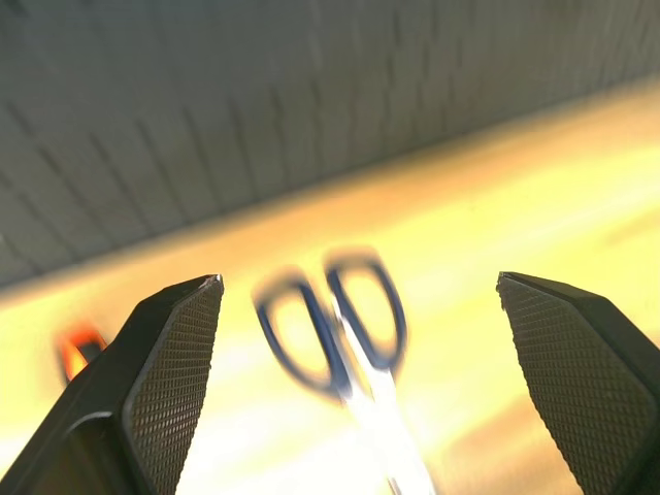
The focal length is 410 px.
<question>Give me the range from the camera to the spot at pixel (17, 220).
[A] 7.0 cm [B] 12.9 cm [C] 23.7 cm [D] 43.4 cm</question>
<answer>C</answer>
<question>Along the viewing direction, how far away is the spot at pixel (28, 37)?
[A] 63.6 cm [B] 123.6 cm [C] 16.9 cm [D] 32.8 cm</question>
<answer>C</answer>
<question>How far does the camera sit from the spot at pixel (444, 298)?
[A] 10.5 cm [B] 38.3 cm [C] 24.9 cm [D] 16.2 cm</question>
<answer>C</answer>
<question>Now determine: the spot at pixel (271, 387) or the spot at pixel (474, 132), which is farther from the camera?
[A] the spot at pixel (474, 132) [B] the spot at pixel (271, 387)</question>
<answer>A</answer>
